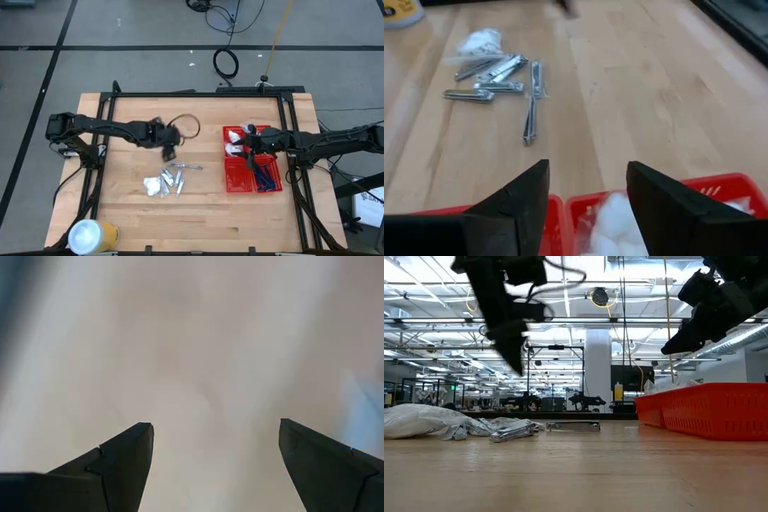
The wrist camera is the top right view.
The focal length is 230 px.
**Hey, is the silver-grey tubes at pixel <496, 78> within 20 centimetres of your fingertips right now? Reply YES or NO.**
NO

